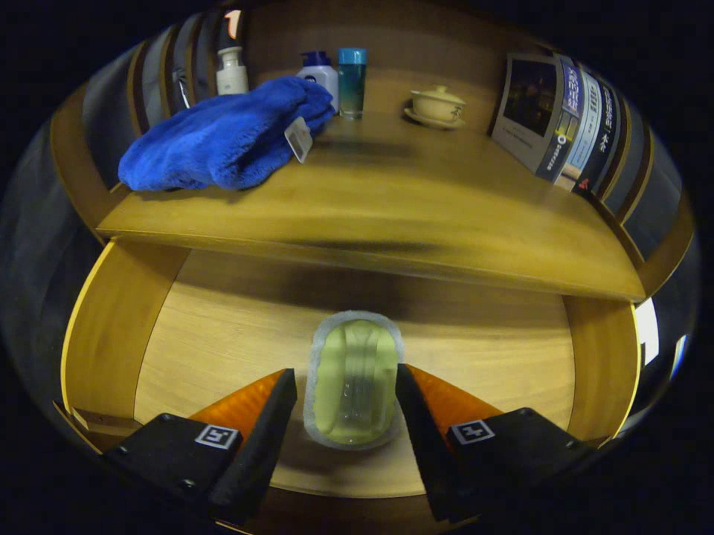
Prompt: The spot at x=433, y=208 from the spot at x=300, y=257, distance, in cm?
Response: ~10 cm

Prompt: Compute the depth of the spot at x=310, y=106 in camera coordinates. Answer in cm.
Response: ~18 cm

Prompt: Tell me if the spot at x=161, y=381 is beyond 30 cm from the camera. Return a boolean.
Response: False

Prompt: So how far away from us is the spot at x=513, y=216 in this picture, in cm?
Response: ~16 cm

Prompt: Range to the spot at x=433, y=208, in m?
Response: ~0.16 m

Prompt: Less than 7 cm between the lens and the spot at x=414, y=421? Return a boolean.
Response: False

